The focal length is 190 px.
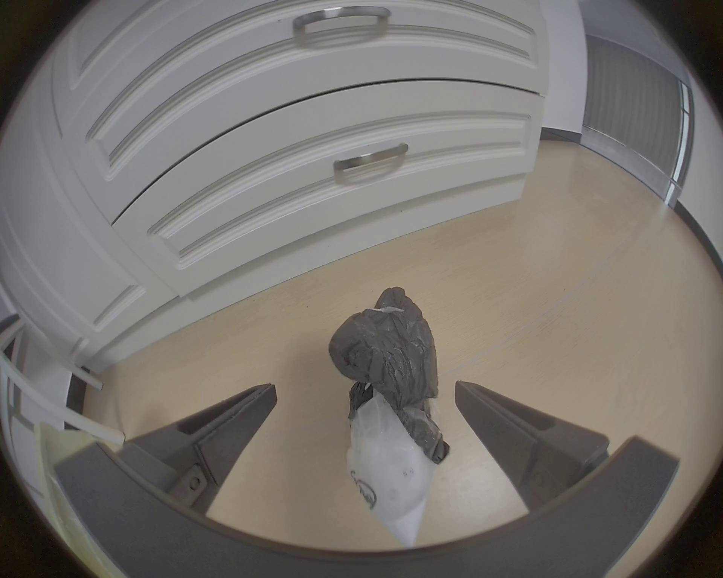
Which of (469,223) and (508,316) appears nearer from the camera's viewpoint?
(508,316)

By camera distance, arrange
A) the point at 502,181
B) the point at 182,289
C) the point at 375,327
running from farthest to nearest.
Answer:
the point at 502,181, the point at 182,289, the point at 375,327

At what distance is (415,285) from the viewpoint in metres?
0.30

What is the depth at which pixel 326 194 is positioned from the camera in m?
0.26

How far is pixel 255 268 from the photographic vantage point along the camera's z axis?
31.9 cm

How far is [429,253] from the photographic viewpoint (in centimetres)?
33.6

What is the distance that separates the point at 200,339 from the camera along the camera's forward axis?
1.057 ft

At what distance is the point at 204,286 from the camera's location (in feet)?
1.00

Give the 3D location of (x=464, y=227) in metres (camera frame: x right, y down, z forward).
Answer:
(0.210, -0.127, 0.363)

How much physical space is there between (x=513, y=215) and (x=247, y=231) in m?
0.54

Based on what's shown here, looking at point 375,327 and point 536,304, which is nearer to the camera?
point 375,327

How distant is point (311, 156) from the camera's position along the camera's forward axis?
0.707 ft

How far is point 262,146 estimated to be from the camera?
0.607ft

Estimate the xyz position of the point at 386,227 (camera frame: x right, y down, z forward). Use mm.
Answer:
(47, -113, 347)

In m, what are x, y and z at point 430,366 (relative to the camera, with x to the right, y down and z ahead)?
(0.058, 0.065, 0.153)

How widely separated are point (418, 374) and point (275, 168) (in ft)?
0.91

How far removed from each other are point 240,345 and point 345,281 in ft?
0.71

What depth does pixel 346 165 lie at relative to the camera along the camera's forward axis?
234 millimetres

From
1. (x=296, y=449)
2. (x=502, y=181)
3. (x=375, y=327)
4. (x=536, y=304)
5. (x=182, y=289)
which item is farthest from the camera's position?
(x=502, y=181)

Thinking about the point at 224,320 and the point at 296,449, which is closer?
the point at 296,449

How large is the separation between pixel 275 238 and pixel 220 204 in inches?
3.80

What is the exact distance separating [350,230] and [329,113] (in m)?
0.18

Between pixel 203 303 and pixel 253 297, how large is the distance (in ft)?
0.36
